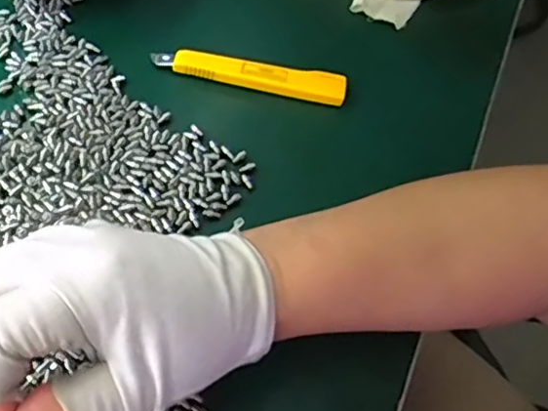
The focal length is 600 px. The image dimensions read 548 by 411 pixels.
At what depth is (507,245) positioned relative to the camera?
0.305 m

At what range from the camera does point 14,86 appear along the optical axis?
365 mm

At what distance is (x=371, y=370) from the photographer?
0.313 meters

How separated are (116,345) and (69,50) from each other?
0.255 meters

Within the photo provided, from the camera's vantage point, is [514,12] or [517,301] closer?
[517,301]

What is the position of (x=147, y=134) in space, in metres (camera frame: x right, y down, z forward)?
(-0.080, -0.045, 0.363)

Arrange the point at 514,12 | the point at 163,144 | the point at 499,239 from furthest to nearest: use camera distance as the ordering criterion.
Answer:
the point at 514,12 → the point at 163,144 → the point at 499,239

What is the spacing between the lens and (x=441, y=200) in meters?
0.314

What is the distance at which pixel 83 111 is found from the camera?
1.192 ft

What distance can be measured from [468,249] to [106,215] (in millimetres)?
183

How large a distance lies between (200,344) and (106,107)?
0.201 metres

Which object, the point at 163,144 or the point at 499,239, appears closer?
the point at 499,239

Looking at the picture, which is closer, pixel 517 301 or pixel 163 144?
pixel 517 301

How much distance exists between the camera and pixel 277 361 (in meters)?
0.304

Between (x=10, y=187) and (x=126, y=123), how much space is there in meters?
0.083

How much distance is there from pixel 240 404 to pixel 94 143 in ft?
0.564

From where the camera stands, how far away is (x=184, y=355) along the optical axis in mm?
219

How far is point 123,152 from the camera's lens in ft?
1.157

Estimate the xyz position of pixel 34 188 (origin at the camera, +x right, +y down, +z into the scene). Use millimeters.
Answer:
(-137, -9, 323)

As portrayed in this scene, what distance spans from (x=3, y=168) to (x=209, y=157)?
0.123m

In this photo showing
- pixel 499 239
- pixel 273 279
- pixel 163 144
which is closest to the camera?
pixel 273 279

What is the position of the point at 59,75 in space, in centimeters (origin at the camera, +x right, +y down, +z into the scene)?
(-14.3, -8.6, 37.5)

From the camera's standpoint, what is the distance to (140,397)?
0.211 metres
